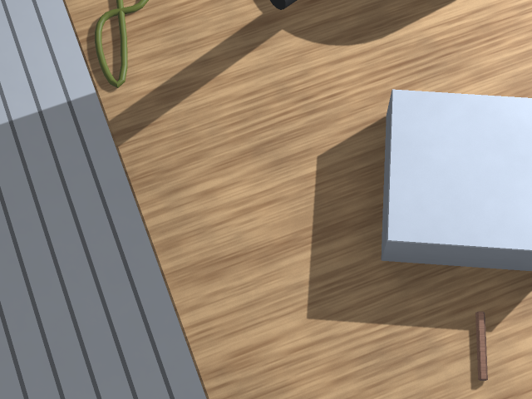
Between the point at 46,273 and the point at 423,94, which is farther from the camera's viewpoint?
the point at 46,273

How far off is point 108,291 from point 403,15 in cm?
89.1

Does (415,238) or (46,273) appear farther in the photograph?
(46,273)

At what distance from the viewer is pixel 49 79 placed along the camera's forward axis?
6.040ft

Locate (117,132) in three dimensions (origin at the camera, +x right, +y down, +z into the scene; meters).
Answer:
(-0.138, -0.062, 0.918)

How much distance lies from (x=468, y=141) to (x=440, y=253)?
101 millimetres

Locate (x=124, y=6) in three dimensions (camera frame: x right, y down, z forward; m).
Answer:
(-0.140, -0.190, 0.971)

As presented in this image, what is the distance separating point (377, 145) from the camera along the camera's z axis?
910mm

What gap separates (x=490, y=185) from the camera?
0.838 m

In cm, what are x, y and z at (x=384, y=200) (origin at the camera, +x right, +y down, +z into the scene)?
(10.5, 0.1, 87.5)

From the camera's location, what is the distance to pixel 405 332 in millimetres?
842

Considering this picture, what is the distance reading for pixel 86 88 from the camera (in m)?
1.833

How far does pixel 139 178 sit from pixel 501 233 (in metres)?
0.325

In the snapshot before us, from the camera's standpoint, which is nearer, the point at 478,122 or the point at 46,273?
the point at 478,122

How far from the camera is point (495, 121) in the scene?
2.824 ft

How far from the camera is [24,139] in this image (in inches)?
70.64

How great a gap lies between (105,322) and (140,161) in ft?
2.650

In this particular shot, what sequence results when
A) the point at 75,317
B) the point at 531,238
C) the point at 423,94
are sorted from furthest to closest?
the point at 75,317
the point at 423,94
the point at 531,238

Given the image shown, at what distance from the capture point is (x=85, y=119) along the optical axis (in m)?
1.808

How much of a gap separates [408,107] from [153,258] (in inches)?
36.02

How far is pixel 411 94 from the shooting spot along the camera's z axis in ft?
2.861

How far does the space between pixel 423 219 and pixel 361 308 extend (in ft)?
0.312

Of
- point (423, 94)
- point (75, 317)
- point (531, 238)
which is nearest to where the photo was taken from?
point (531, 238)
